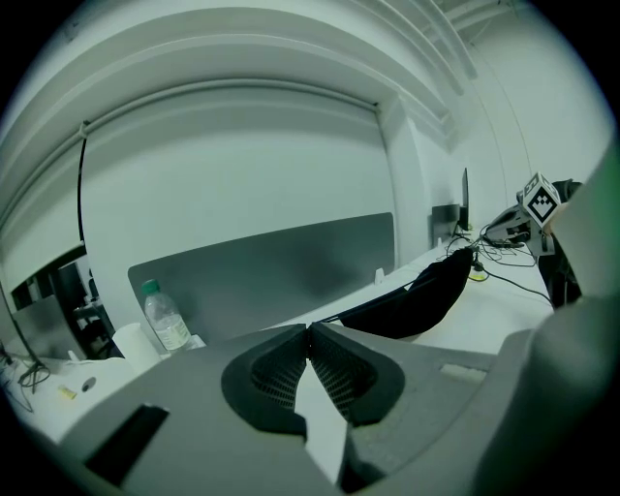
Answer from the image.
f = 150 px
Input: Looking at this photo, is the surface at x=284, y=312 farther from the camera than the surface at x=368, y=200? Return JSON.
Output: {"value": false}
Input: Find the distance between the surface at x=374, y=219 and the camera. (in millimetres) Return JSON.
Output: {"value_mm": 461}
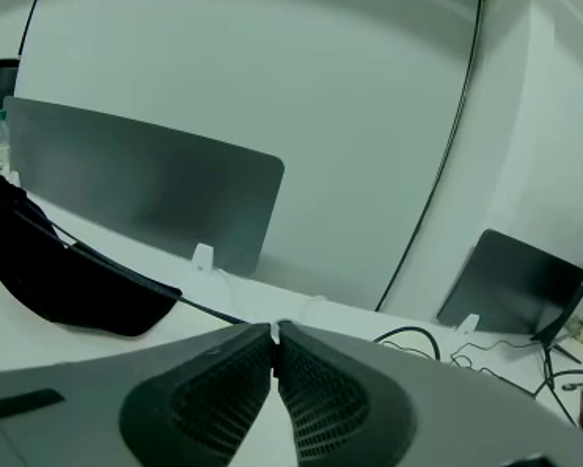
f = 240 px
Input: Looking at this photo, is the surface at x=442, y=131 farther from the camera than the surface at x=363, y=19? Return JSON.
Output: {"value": true}
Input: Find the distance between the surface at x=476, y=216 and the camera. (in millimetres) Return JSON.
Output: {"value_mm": 472}
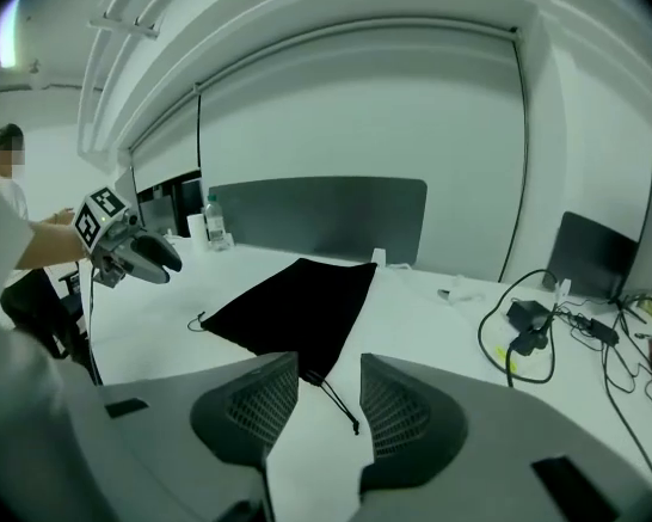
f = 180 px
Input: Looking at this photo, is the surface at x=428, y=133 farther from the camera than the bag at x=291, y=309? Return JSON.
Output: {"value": true}
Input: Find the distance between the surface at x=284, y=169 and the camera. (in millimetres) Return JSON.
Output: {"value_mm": 804}
